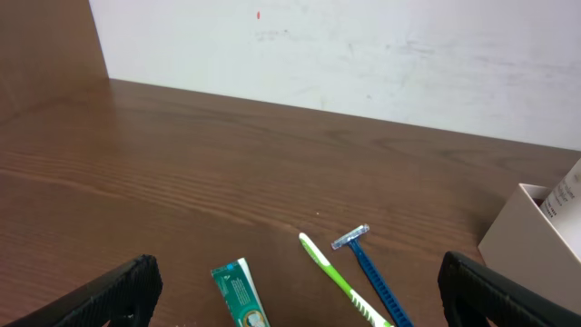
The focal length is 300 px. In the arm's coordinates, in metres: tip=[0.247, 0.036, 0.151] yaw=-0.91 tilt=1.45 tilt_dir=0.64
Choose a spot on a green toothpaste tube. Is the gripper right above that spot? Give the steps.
Green toothpaste tube: at (232, 277)
Where the gripper would land: below the image
Error right in the image ≈ -0.037 m
Error up in the image ≈ 0.104 m
Image right, in the arm's axes = (cos(yaw), sin(yaw)) = (cos(-0.91), sin(-0.91)) = (0.614, -0.790)
Image up, in the arm's axes = (-sin(yaw), cos(yaw)) = (0.790, 0.614)
Move = error right × image right + error up × image up = -0.037 × (0.614, -0.790) + 0.104 × (0.790, 0.614) = (0.059, 0.093) m
New position = tip + move = (0.247, 0.036) + (0.059, 0.093) = (0.306, 0.129) m
Length of the move = √(0.059² + 0.093²) = 0.110 m
Lined up (within 0.02 m)? 0.110 ≥ 0.02, so no
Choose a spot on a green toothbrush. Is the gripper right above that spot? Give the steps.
Green toothbrush: at (369, 313)
Where the gripper would land: below the image
Error right in the image ≈ 0.082 m
Error up in the image ≈ 0.076 m
Image right, in the arm's axes = (cos(yaw), sin(yaw)) = (cos(-0.91), sin(-0.91)) = (0.614, -0.790)
Image up, in the arm's axes = (-sin(yaw), cos(yaw)) = (0.790, 0.614)
Move = error right × image right + error up × image up = 0.082 × (0.614, -0.790) + 0.076 × (0.790, 0.614) = (0.110, -0.018) m
New position = tip + move = (0.247, 0.036) + (0.110, -0.018) = (0.357, 0.018) m
Length of the move = √(0.110² + (-0.018)²) = 0.111 m
Lined up (within 0.02 m)? 0.111 ≥ 0.02, so no
